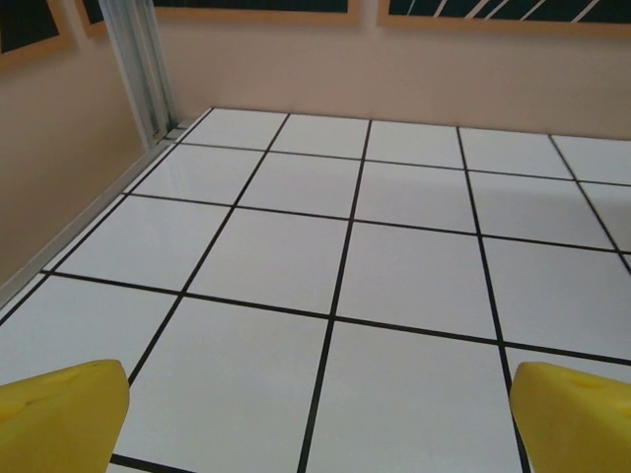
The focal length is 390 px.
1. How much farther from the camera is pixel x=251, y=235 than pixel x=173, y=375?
3.6 inches
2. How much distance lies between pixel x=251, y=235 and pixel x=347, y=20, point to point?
10.3 inches
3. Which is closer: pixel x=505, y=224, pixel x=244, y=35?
pixel x=505, y=224
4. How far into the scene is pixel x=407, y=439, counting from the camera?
7.3 inches
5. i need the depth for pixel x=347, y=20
15.9 inches
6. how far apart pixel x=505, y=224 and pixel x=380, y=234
4.0 inches
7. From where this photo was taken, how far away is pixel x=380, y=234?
11.9 inches
